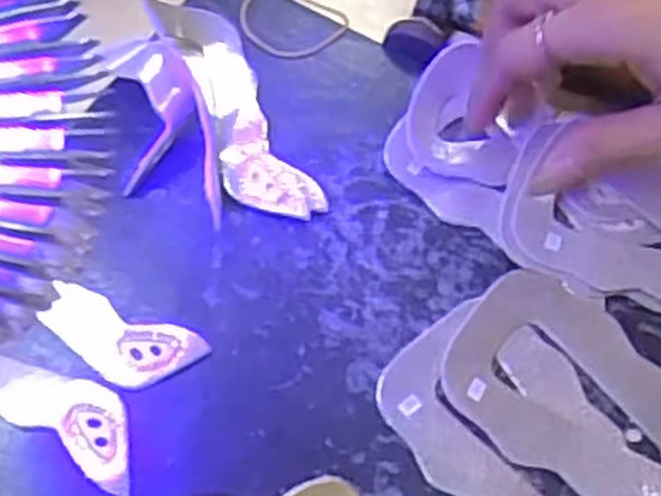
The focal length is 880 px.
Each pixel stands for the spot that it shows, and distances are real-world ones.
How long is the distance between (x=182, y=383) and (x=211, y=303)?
0.033 metres

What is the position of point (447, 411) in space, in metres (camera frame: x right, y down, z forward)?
(0.040, 0.057, 0.331)

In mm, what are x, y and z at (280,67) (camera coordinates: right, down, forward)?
(-23, -81, 389)

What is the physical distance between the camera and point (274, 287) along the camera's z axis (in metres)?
0.345

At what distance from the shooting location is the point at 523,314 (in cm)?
34.6

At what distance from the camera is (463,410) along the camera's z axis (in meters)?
0.331

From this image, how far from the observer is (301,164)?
36.9 cm

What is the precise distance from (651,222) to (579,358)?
0.065 metres

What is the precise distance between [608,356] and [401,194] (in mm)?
97

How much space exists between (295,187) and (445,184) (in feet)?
0.201

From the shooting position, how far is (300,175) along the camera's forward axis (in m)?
0.360

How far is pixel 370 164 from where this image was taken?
0.370m

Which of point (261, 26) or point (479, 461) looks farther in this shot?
point (261, 26)

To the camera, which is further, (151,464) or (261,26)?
(261,26)

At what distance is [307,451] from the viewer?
0.322 meters

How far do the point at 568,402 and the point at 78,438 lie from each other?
6.88 inches

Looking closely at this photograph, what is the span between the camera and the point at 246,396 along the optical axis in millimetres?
327

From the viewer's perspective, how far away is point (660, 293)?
353 mm

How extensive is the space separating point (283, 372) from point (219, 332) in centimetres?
2.8

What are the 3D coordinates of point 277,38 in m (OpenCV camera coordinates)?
(-0.024, -0.096, 0.396)
